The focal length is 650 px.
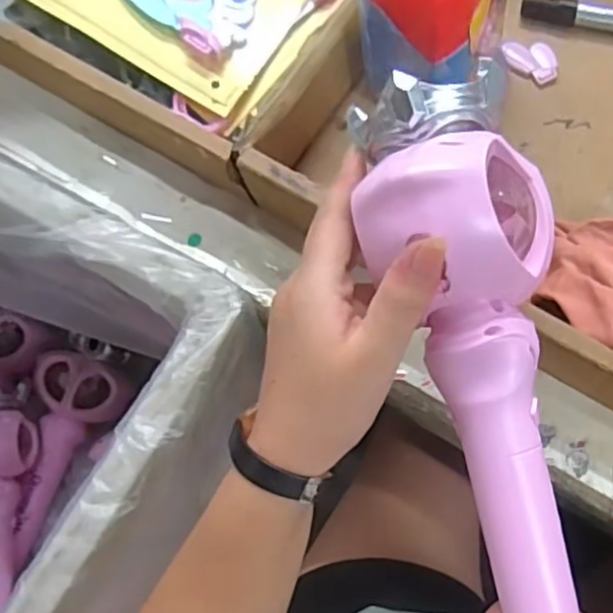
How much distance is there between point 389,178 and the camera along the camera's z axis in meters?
0.27

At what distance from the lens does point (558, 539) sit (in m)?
0.28

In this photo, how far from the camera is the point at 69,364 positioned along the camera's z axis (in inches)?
31.58

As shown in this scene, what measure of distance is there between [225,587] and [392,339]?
0.469 ft

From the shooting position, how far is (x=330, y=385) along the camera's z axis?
0.897 feet

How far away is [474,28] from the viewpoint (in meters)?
0.41

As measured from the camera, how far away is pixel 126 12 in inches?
18.96

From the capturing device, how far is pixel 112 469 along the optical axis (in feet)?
1.31

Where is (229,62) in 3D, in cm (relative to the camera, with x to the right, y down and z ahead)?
(-3.9, -14.5, 47.5)

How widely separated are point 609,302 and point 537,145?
0.490 ft

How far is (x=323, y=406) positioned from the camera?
0.899ft

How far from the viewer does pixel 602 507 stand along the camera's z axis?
14.13 inches

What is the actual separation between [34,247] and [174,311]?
4.06 inches

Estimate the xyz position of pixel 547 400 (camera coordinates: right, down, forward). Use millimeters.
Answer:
(154, 60, 392)

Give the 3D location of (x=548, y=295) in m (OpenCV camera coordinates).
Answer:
(0.143, -0.006, 0.372)
